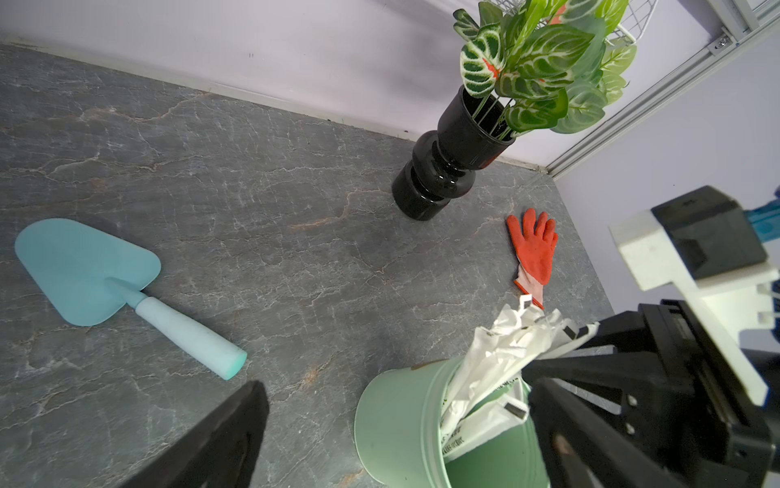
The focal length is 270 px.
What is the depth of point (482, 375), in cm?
16.4
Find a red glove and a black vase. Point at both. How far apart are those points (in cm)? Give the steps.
Red glove: at (534, 242), depth ≈ 56.8 cm
Black vase: at (456, 149), depth ≈ 33.6 cm
Offset across the image ≈ 24.1 cm
Depth offset = 56.8 − 33.6 = 23.2 cm
Distance = √(offset across the image² + depth offset²) = √(24.1² + 23.2²) = 33.5 cm
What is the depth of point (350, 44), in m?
0.397
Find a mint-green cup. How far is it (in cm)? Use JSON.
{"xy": [399, 405], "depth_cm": 22.7}
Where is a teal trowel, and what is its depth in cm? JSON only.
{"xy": [93, 271], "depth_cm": 24.3}
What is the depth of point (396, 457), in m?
0.215
